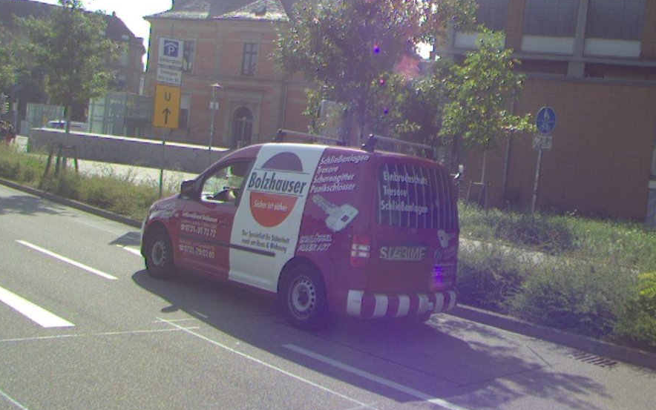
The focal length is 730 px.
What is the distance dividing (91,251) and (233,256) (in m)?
3.52

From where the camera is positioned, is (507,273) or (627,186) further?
(627,186)

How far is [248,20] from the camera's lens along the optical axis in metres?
55.6

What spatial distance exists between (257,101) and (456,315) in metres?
49.8

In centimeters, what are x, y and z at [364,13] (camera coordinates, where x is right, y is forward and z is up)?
(57, 1100, 279)

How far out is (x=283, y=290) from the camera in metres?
7.36

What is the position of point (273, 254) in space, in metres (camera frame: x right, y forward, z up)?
(-0.54, 7.49, -0.48)

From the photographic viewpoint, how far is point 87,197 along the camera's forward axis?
56.9ft

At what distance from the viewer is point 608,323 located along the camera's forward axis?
25.1 feet

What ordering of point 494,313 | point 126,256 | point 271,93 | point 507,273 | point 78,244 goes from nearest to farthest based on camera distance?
point 494,313 < point 507,273 < point 126,256 < point 78,244 < point 271,93

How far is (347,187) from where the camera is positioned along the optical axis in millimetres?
6934

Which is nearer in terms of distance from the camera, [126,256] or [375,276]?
[375,276]

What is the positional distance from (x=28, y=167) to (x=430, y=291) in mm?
16364

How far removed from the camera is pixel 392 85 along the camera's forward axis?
1126 cm

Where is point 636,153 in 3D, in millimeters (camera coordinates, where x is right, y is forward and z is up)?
(10277, 23580, 1663)

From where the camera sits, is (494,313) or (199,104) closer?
(494,313)

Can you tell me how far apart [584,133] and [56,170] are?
54.7ft

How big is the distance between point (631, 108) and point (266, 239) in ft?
64.4

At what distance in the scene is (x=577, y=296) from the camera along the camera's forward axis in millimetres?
8126

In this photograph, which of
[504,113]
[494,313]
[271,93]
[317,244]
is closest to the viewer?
[317,244]

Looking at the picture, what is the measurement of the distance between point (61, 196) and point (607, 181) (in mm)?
16857

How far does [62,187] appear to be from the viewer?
18335 mm

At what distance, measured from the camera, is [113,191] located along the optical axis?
53.8 feet
